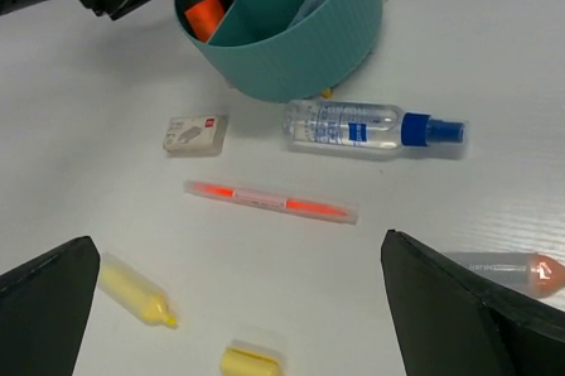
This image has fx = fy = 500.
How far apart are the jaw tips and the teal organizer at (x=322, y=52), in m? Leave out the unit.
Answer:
0.232
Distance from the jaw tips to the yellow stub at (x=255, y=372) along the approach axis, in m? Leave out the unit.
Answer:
0.029
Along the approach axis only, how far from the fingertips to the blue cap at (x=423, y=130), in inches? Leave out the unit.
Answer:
6.1
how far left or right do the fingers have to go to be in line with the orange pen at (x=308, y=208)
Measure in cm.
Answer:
4.4 right
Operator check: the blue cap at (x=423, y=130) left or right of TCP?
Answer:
right
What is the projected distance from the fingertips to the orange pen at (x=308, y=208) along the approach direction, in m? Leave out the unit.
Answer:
0.139
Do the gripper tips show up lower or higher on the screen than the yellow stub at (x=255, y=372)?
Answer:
higher
